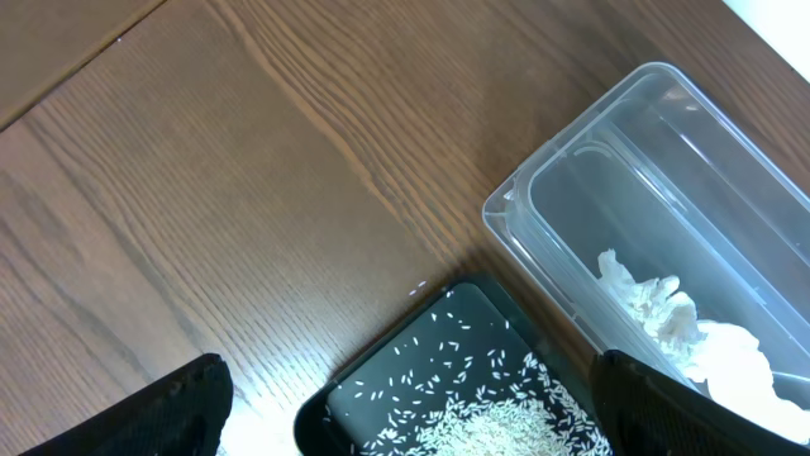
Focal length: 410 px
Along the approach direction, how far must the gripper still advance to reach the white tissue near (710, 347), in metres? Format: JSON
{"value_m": 0.159}
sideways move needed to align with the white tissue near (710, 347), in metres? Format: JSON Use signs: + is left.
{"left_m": -0.222}
